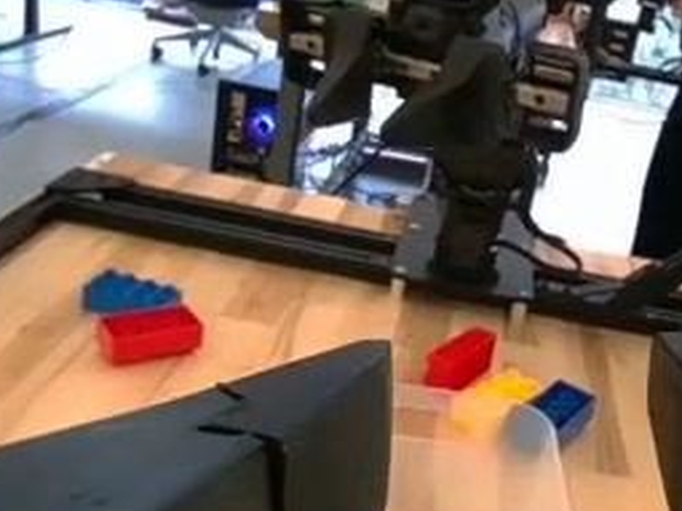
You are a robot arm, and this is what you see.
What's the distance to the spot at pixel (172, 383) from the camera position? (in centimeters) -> approx. 59.5 cm
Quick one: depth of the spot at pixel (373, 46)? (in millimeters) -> approx. 472 mm
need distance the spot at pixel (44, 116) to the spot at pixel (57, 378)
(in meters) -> approx. 3.263 m
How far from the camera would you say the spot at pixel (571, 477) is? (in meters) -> approx. 0.552 m
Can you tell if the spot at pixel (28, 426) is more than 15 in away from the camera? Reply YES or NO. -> YES
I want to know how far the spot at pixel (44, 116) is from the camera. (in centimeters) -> approx. 362.4 cm
